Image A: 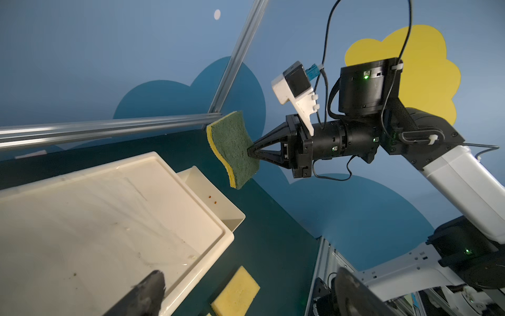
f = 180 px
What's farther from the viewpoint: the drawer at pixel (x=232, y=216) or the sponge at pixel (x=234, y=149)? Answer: drawer
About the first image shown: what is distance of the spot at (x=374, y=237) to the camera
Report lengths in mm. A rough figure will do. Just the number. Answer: 674
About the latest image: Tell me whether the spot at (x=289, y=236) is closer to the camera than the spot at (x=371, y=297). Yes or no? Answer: no
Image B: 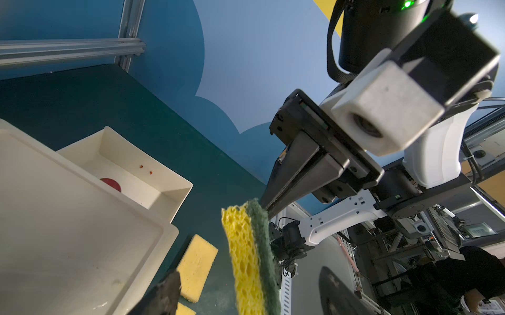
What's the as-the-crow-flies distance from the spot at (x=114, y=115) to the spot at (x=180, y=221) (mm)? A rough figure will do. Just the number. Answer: 319
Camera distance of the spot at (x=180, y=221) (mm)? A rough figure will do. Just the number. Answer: 433
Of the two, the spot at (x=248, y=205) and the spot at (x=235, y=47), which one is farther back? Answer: spot at (x=235, y=47)
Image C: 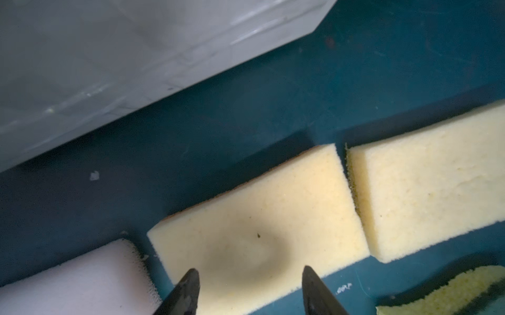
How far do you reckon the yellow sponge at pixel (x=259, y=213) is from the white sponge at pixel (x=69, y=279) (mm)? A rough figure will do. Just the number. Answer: 107
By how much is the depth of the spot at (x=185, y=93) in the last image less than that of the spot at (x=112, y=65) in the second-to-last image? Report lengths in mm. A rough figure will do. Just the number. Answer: 454
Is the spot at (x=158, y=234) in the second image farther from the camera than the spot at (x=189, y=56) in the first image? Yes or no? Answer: no
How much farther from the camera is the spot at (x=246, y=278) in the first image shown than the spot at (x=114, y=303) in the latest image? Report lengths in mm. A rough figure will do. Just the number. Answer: 346
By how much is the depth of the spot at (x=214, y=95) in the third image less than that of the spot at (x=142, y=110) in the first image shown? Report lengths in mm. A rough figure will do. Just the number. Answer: 440
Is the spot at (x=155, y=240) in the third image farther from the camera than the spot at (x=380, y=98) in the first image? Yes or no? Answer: no
